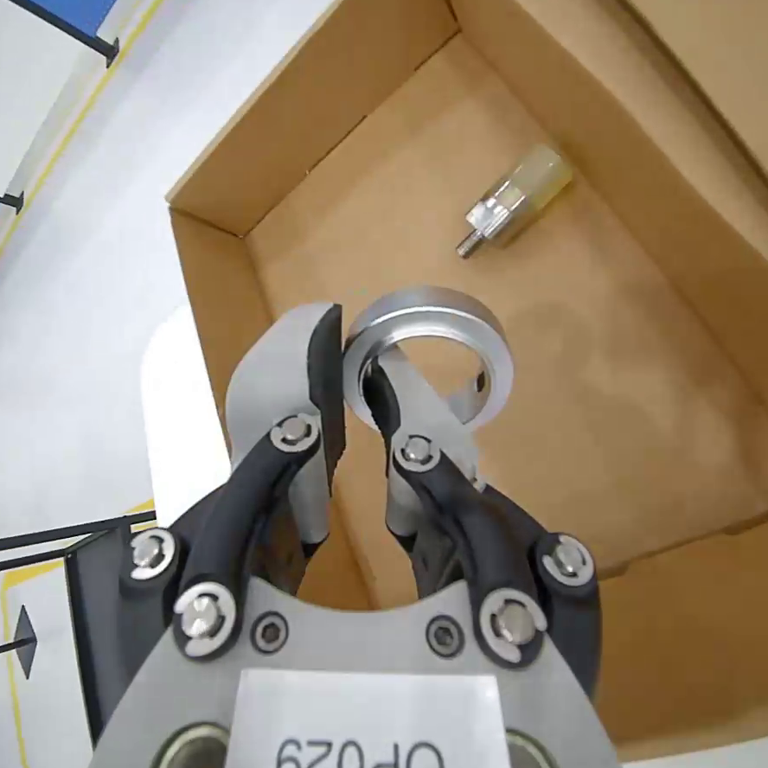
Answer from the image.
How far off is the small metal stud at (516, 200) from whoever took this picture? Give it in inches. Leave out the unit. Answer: 7.3
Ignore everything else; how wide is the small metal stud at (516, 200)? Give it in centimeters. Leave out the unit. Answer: 2.4
